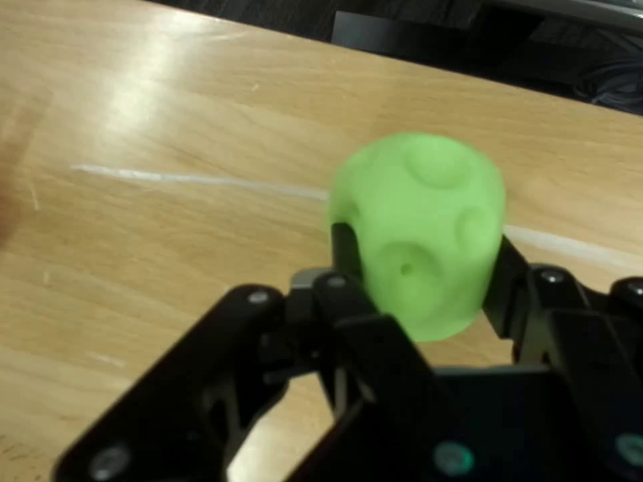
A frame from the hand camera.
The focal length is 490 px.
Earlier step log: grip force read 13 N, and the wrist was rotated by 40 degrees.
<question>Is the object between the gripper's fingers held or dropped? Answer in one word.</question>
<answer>Held</answer>
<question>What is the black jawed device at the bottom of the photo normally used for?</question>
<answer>It is used for gripping and picking up objects.</answer>
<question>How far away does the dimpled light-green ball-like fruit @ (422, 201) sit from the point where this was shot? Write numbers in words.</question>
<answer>Six inches</answer>
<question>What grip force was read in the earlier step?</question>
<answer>The grip force read 13 N.</answer>
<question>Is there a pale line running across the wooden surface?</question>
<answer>Yes, there is.</answer>
